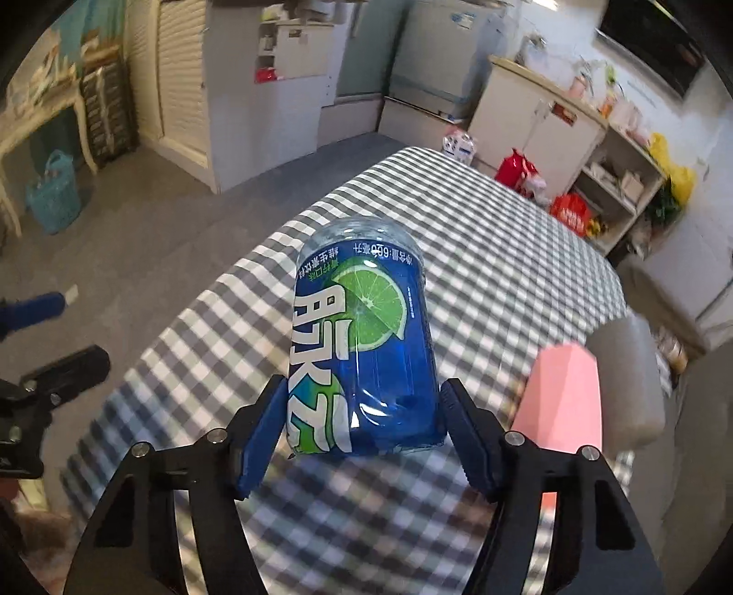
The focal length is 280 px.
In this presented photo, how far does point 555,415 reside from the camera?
112 millimetres

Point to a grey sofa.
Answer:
[701, 412]

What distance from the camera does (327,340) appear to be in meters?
0.10

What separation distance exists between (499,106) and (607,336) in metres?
1.65

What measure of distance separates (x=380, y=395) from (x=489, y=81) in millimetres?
1799

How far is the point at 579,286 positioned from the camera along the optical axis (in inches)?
10.33

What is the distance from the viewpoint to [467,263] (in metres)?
0.24

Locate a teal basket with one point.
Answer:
(55, 197)

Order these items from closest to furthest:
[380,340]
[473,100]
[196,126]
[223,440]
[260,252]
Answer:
[223,440]
[380,340]
[260,252]
[196,126]
[473,100]

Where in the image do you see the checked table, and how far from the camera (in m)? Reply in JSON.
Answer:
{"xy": [504, 256], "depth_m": 0.255}

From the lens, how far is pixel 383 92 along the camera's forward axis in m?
1.44

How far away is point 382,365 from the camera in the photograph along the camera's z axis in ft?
0.32

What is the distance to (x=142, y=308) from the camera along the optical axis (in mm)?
662

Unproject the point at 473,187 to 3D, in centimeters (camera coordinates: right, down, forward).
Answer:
(13.9, -15.7, 32.7)

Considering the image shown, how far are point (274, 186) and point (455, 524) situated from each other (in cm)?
124.2

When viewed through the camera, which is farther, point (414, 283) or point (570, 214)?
point (570, 214)

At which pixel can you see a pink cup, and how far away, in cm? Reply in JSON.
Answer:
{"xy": [561, 394], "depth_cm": 12.1}

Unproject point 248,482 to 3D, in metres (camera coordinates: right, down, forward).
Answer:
(-0.033, 0.048, 0.062)

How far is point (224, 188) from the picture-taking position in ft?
3.31

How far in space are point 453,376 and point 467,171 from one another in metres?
0.32

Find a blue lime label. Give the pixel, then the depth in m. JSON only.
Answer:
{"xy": [362, 348], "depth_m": 0.101}

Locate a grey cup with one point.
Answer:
(628, 366)

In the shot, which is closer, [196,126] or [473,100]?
[196,126]
